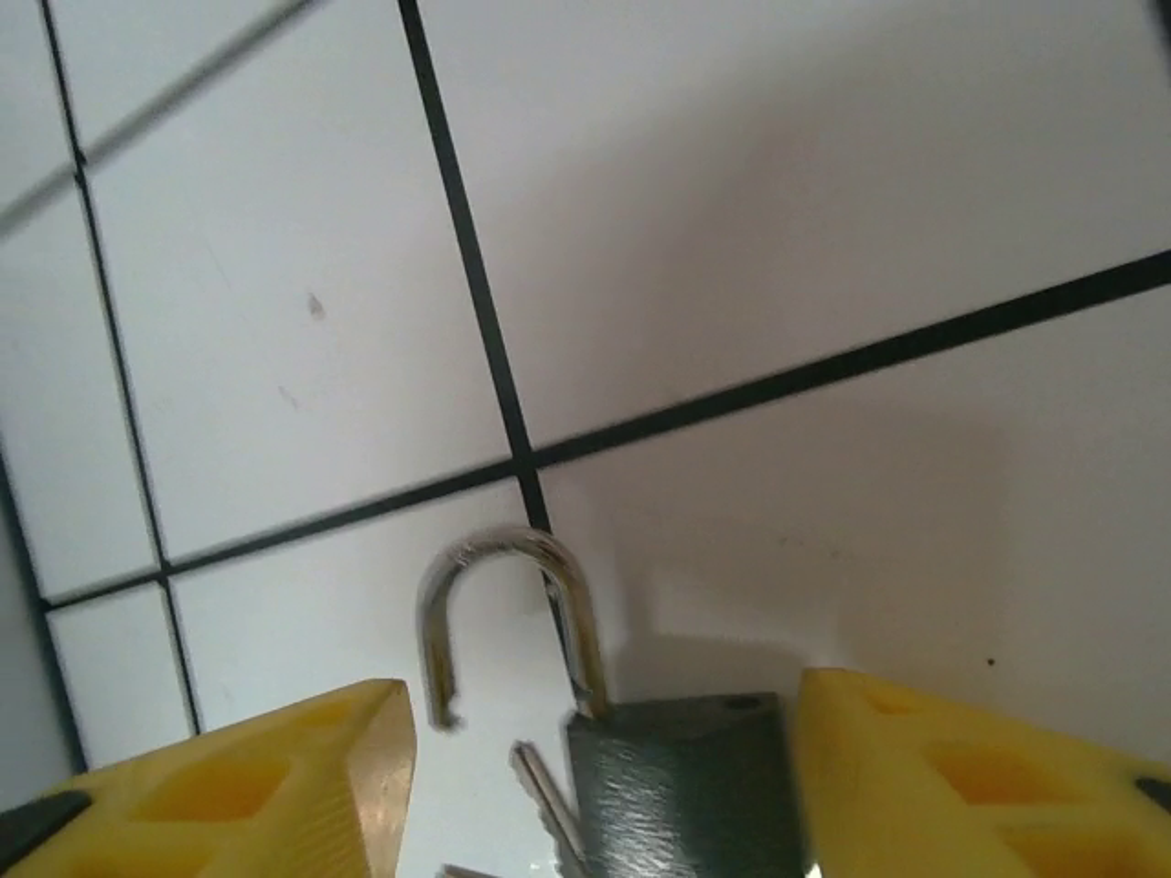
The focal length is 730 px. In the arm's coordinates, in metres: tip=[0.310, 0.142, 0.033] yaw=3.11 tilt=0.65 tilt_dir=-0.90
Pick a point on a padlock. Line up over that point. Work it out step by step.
Padlock: at (685, 791)
Going straight down, the gripper lands at: (663, 667)
Offset right in the image: about 0.007 m
Offset up in the image: about -0.013 m
Image right, in the arm's axes = (cos(yaw), sin(yaw)) = (cos(3.11), sin(3.11)) = (-1.000, 0.032)
Image up, in the arm's axes = (-sin(yaw), cos(yaw)) = (-0.032, -1.000)
Move = offset right * image right + offset up * image up = 0.007 * (-1.000, 0.032) + (-0.013) * (-0.032, -1.000) = (-0.007, 0.013) m
Goal = tip + move = (0.310, 0.142) + (-0.007, 0.013) = (0.303, 0.155) m
Distance to move = sqrt((-0.007)^2 + 0.013^2) = 0.015 m
Lined up before the move (within 0.02 m)? 0.015 < 0.02, so yes
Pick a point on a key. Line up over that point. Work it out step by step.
Key: at (531, 769)
Going straight down, the gripper lands at: (663, 667)
Offset right in the image: about -0.024 m
Offset up in the image: about -0.021 m
Image right, in the arm's axes = (cos(yaw), sin(yaw)) = (cos(3.11), sin(3.11)) = (-1.000, 0.032)
Image up, in the arm's axes = (-sin(yaw), cos(yaw)) = (-0.032, -1.000)
Move = offset right * image right + offset up * image up = -0.024 * (-1.000, 0.032) + (-0.021) * (-0.032, -1.000) = (0.025, 0.020) m
Goal = tip + move = (0.310, 0.142) + (0.025, 0.020) = (0.335, 0.162) m
Distance to move = sqrt(0.025^2 + 0.020^2) = 0.032 m
Lined up before the move (within 0.02 m)? 0.032 >= 0.02, so no
